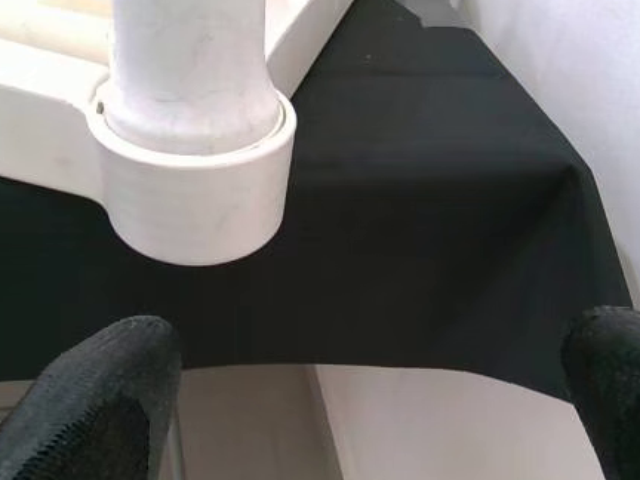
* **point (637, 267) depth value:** 30.1 cm
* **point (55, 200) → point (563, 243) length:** 23.1 cm
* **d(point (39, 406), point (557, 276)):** 27.0 cm
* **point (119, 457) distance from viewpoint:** 7.2 cm
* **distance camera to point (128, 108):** 18.1 cm
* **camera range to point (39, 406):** 6.6 cm
